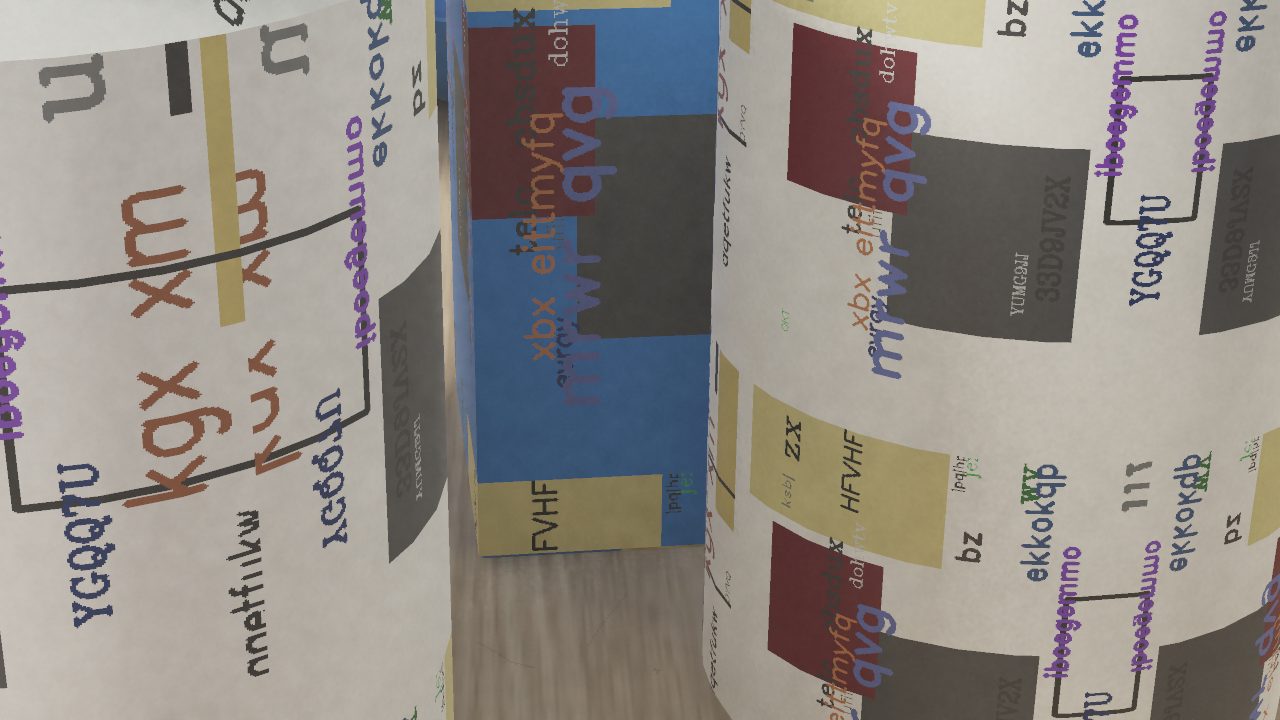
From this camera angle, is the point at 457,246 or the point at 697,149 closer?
the point at 697,149

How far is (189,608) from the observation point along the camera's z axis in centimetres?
19.7

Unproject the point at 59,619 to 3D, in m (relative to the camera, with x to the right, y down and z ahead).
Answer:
(-0.050, 0.023, 0.192)

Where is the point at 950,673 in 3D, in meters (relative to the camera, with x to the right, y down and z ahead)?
(0.036, 0.036, 0.255)

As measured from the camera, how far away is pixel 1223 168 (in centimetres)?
23.0

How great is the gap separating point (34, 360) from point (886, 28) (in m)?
0.10

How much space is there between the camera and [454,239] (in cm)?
36.5

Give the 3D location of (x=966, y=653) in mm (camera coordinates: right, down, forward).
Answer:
(37, 33, 253)

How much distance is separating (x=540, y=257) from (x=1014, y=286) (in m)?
0.09

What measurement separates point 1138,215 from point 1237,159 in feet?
0.04

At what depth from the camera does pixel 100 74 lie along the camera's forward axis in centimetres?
17.5

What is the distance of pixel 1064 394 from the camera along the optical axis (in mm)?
238

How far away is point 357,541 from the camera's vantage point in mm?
209

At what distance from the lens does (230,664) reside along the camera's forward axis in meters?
0.20

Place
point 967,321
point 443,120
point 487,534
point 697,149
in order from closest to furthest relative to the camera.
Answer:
point 967,321, point 697,149, point 487,534, point 443,120

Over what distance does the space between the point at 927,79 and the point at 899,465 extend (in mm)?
45

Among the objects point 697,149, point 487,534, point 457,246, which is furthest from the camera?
point 457,246

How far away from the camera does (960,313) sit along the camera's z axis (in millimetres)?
237

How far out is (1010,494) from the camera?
0.24 metres

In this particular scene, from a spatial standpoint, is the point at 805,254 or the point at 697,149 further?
the point at 697,149

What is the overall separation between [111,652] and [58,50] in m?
0.05
